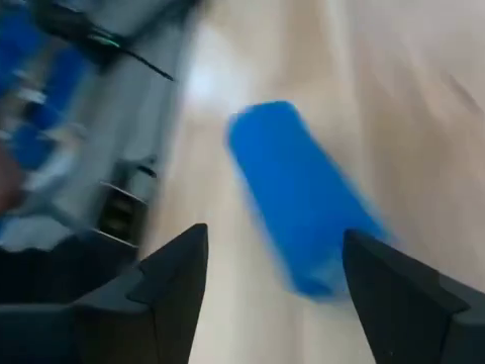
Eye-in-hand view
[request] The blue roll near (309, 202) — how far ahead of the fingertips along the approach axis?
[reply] Something like 1.5 in.
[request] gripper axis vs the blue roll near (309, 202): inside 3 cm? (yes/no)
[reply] yes
